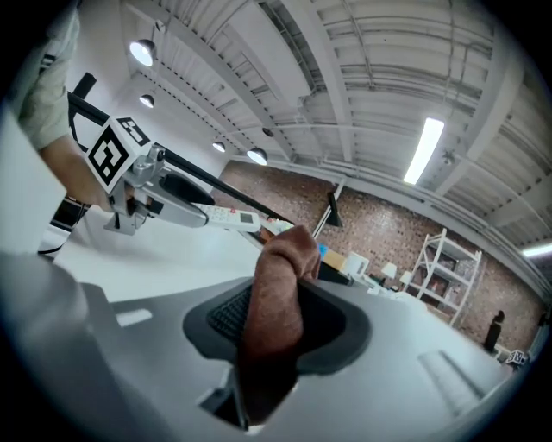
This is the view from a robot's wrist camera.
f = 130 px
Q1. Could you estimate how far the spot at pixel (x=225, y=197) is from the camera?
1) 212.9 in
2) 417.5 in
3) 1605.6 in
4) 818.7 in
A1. 1

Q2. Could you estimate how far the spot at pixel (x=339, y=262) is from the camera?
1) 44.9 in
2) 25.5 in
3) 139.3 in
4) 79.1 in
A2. 2

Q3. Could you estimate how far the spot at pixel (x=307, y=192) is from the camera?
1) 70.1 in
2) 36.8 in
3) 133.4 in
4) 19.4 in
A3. 3

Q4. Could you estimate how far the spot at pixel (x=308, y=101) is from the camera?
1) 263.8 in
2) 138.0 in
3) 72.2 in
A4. 3

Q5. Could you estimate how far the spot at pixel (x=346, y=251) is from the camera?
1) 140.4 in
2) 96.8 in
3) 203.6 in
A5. 2

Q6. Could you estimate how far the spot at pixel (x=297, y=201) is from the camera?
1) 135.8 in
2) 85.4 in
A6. 1

